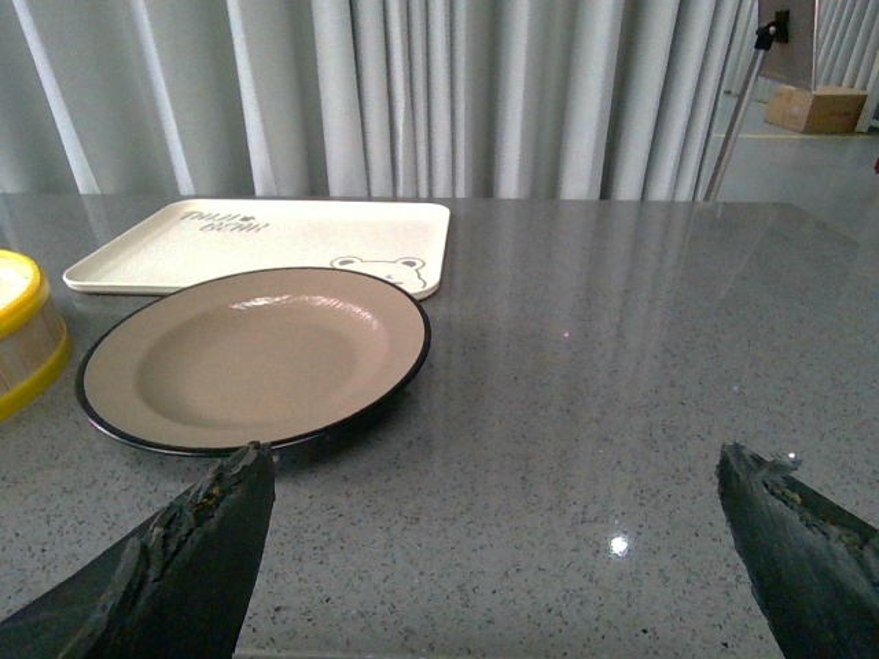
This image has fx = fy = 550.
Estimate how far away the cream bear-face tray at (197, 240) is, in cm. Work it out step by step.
Physical span ~ 37.5 cm
Opposite edges: (106, 245), (444, 250)
Apparent span = sqrt((444 - 106)**2 + (250 - 245)**2) = 338 px
Distance from the camera = focal length * physical span / apparent span = 550 * 37.5 / 338 = 61.0 cm
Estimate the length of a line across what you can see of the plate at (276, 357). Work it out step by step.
Physical span ~ 21.5 cm
Opposite edges: (77, 385), (429, 336)
Apparent span = sqrt((429 - 77)**2 + (385 - 336)**2) = 355 px
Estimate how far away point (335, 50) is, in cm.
70.2
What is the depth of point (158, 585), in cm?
6.6
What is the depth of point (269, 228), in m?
0.684
